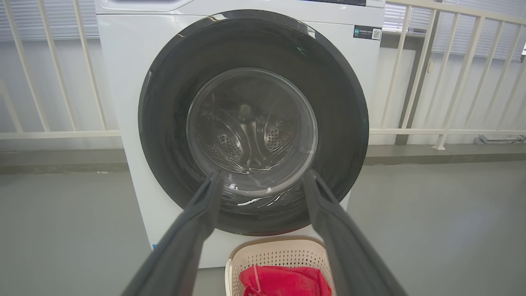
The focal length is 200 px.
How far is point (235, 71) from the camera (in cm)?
43.2
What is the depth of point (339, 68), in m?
0.390
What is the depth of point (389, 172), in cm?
140.5
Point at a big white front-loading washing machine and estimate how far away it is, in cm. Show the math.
Pixel: (241, 74)
Edge pixels: (121, 133), (367, 133)
Apparent span = 367 − 121 = 246 px
Physical span ≈ 55.9 cm
Depth = focal length × physical span / apparent span = 200 × 55.9 / 246 = 45.4 cm
